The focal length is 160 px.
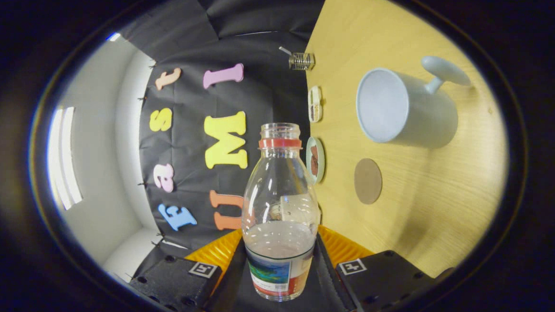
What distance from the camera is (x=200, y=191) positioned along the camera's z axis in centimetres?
94.1

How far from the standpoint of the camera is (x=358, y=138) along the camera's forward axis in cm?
33.2

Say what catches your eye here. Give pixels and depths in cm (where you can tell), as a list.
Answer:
- bottle [280, 211]: 9.0 cm
- cup [400, 109]
- coaster [367, 181]: 28.4 cm

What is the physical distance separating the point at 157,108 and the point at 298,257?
1.397 meters

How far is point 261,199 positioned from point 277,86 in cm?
87.1

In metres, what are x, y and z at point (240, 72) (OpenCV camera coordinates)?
(-0.227, -0.605, 0.829)

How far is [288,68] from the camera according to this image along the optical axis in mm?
797

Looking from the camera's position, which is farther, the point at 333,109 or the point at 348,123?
the point at 333,109

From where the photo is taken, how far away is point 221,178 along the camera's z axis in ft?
2.987

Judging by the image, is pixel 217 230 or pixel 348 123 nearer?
pixel 348 123

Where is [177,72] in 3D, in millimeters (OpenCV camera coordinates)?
(-791, -785, 873)

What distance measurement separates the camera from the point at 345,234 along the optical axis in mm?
347

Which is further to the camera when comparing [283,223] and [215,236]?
[215,236]

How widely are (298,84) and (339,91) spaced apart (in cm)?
45.8

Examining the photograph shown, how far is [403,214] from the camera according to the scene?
160 mm

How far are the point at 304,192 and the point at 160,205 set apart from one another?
143.5 centimetres

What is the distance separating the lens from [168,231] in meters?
1.016

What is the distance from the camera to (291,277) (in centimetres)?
8.5
